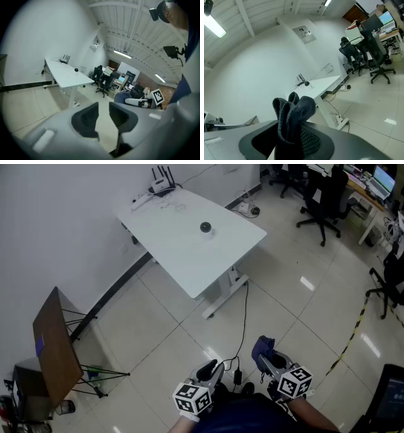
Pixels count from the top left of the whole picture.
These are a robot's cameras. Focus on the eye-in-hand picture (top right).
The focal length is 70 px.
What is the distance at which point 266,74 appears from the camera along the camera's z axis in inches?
58.09

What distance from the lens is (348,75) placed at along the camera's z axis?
7.029 ft

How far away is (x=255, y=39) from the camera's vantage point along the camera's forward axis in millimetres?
1462

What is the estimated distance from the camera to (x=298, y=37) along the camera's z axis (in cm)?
166.7

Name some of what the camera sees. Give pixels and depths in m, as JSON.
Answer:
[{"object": "bunched dark blue cloth", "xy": [291, 118], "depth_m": 0.080}]

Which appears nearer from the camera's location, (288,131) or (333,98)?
(288,131)

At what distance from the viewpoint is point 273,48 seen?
5.263 ft

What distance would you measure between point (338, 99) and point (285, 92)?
4.287 ft

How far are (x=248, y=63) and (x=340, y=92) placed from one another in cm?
252.6

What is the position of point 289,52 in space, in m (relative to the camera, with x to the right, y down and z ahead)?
(-0.367, -0.760, 1.745)

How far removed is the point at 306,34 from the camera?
5.757ft

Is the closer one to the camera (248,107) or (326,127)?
(326,127)

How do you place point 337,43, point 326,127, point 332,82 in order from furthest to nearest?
1. point 337,43
2. point 332,82
3. point 326,127

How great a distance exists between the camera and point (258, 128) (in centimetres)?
5.3

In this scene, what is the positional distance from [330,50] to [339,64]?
50.9 cm

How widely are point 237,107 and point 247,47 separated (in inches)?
65.93

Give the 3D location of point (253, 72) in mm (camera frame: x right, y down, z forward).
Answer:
(-1225, -227, 1364)

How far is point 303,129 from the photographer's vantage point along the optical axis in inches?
2.91
